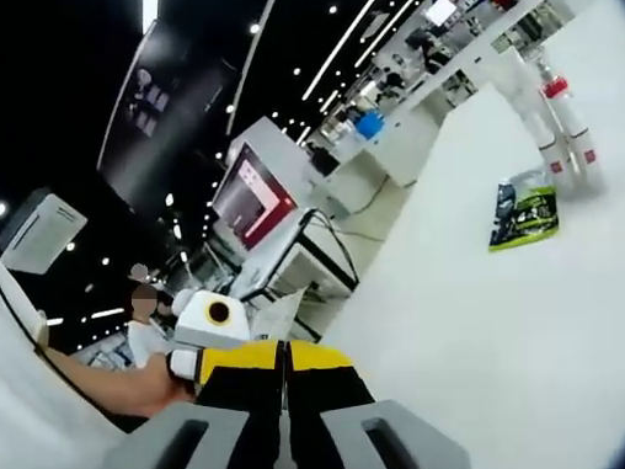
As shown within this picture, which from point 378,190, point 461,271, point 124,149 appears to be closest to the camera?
point 461,271

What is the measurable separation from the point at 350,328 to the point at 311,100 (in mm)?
5508

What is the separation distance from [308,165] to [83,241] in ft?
12.618

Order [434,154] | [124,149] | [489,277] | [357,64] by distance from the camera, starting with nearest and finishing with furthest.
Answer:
[489,277], [124,149], [434,154], [357,64]

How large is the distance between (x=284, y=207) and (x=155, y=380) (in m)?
0.507

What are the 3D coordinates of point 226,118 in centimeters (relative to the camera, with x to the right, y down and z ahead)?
(-140.2, -195.0, 389.2)

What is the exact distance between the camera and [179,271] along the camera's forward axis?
13.941 feet

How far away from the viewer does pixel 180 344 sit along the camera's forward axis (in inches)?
8.91

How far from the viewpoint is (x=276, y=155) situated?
4537mm

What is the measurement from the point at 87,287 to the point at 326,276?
4.477 m

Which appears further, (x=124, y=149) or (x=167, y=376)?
(x=124, y=149)

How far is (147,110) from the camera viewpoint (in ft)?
1.858

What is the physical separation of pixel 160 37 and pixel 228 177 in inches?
18.82

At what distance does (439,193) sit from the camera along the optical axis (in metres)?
0.576

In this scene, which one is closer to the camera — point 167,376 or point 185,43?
point 167,376

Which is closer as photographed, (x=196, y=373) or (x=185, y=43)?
(x=196, y=373)

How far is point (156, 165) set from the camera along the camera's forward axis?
657mm

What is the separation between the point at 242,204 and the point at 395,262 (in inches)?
18.65

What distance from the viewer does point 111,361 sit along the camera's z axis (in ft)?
12.380

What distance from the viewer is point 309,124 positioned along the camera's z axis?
5160mm

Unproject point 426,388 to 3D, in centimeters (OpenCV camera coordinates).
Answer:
(13.0, 16.8, 23.1)

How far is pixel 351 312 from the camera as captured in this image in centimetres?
49.8

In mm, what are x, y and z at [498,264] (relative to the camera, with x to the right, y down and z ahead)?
(245, 40, 275)
